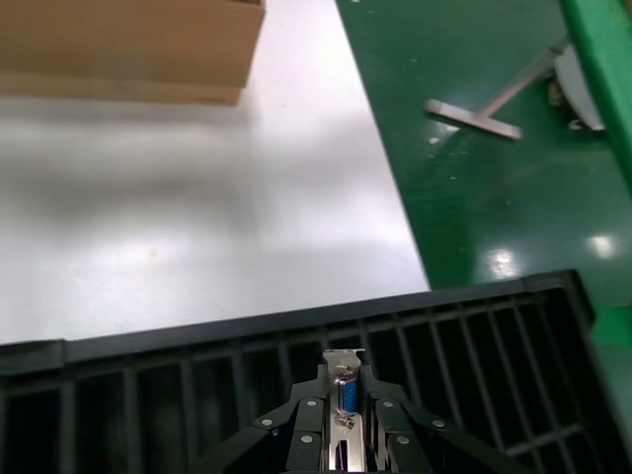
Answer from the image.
What's the depth to the spot at pixel (423, 188)? Reply in plain English.
Answer:
It's about 5.2 feet away.
depth from camera for the spot at pixel (46, 114)
Reply in plain English.
Answer:
Close to 1.5 feet.
depth from camera for the spot at pixel (468, 255)
Reply in plain English.
Answer:
I'd estimate 5.1 feet.
I'd like the distance from the camera to the spot at pixel (522, 237). Reply in plain English.
Answer:
Depth: 5.6 feet.
quick check: the spot at pixel (238, 308) or the spot at pixel (554, 153) closer to cam? Reply in plain English.
Answer:
The spot at pixel (238, 308).
How far from the camera would you say the spot at pixel (119, 146) is? Reply in plain English.
Answer:
It's roughly 1.5 feet from the lens.
I want to know how far the spot at pixel (119, 146) is from the spot at pixel (238, 308). Reply in plain English.
Answer:
Just about 0.8 feet.
